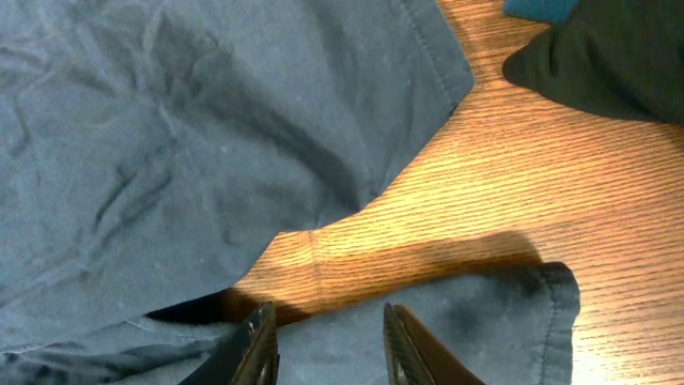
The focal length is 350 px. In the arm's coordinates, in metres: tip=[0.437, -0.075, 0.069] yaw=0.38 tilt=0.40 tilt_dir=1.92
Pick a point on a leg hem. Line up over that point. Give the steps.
Leg hem: at (534, 310)
Where the gripper would land: (337, 257)
Error right in the picture ≈ 0.092 m
Error up in the picture ≈ -0.022 m
Picture right, in the arm's axes = (cos(yaw), sin(yaw)) = (cos(0.38), sin(0.38)) = (0.929, 0.371)
Picture up, in the arm's axes = (-sin(yaw), cos(yaw)) = (-0.371, 0.929)
Move = error right * picture right + error up * picture up = 0.092 * (0.929, 0.371) + (-0.022) * (-0.371, 0.929) = (0.094, 0.014) m
New position = tip + move = (0.437, -0.075) + (0.094, 0.014) = (0.531, -0.061) m
Distance to move = sqrt(0.094^2 + 0.014^2) = 0.095 m
Lined up to begin with (within 0.02 m)? 0.095 >= 0.02, so no
